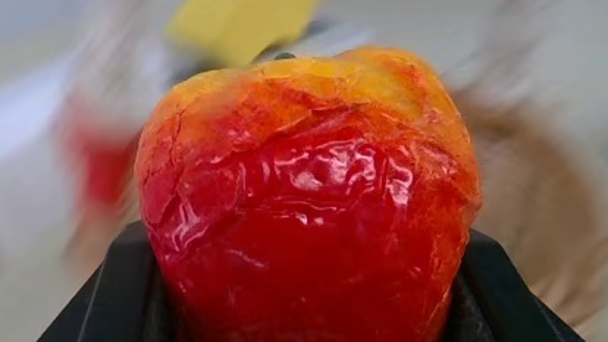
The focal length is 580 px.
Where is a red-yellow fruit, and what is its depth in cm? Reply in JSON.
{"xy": [310, 275], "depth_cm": 6.4}
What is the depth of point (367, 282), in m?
0.064
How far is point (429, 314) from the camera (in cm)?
6.8
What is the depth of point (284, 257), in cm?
6.4
